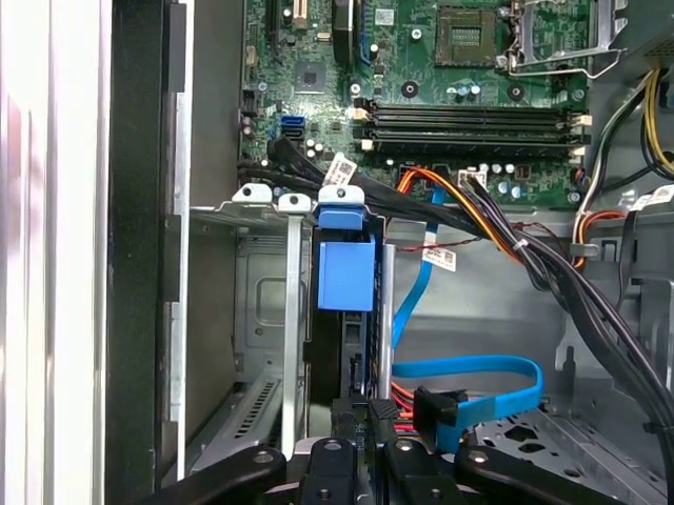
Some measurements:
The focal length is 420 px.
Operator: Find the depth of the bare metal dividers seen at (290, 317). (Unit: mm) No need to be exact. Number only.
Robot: 167
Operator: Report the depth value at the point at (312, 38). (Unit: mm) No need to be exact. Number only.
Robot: 303
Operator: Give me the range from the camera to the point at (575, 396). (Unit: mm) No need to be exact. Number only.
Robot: 305
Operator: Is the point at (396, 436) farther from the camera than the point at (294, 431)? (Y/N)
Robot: N
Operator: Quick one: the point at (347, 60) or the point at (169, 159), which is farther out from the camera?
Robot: point at (347, 60)
